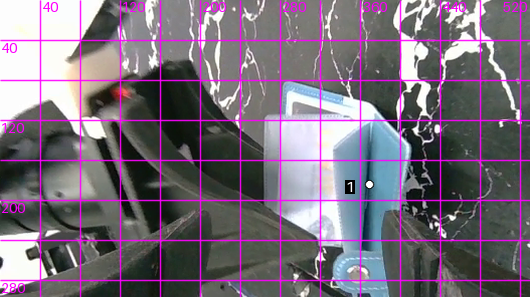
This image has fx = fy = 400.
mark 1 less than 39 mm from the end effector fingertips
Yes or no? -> no
